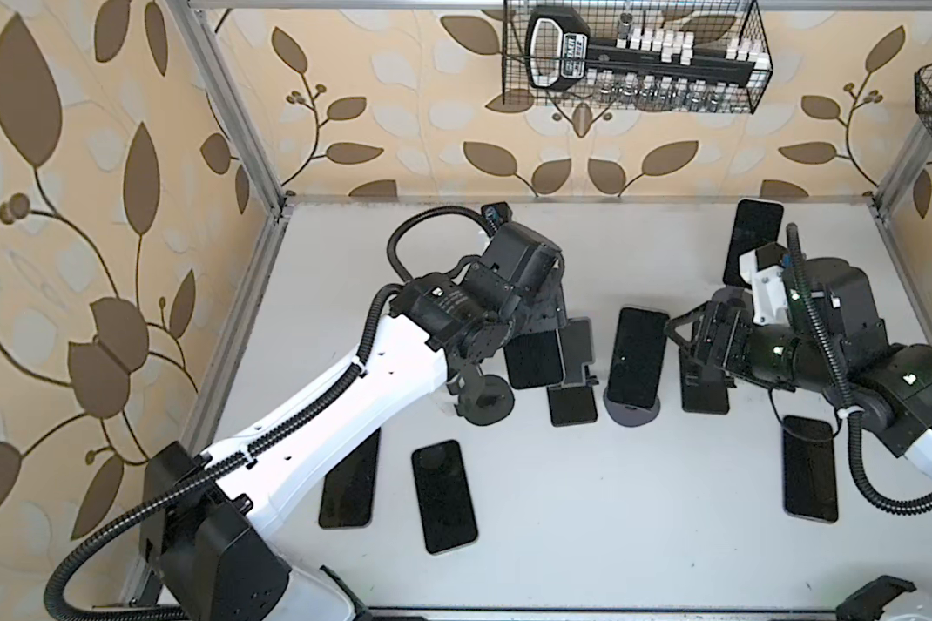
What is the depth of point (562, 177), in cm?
123.1
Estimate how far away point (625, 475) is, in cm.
90.3
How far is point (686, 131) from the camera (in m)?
1.15
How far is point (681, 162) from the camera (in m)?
1.20
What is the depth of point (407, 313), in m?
0.53
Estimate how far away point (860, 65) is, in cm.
104.3
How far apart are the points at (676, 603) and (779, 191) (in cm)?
77.9
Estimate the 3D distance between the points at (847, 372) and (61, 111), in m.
0.88
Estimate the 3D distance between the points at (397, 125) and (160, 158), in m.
0.38
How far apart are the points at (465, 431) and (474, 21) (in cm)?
61.8
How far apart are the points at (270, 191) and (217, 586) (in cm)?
95.0
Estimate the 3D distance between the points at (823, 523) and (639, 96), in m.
0.63
